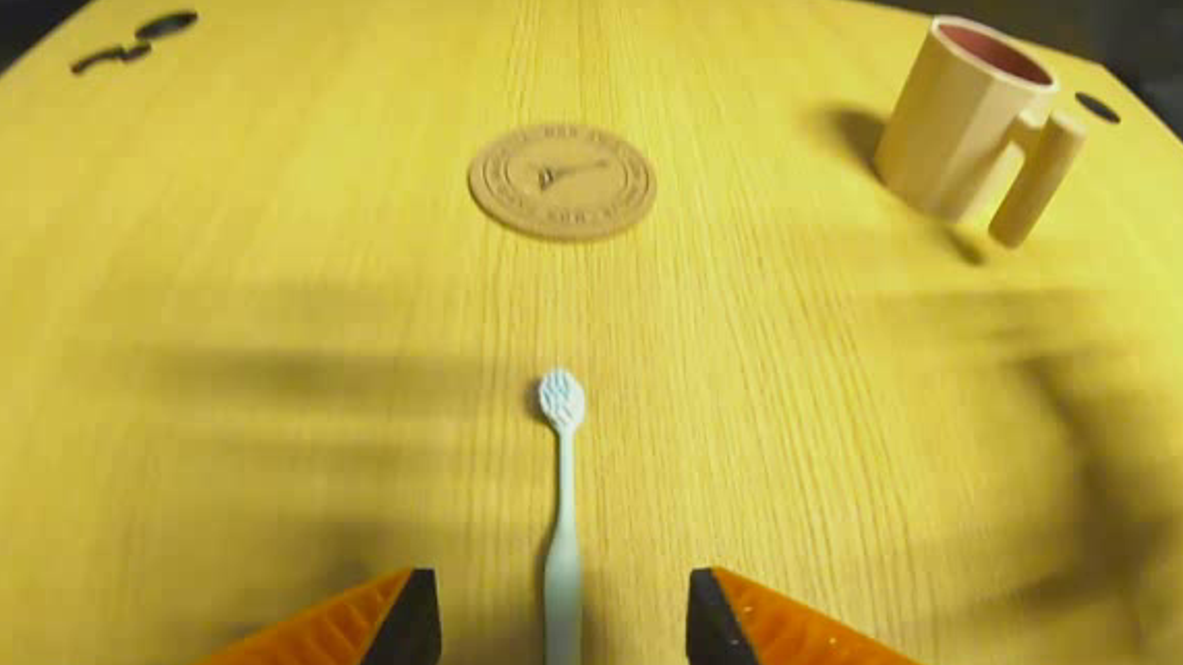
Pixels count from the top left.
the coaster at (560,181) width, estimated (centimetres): 8.9
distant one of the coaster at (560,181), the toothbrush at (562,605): coaster
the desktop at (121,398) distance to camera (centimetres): 20.3
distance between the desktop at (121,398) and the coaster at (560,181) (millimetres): 217
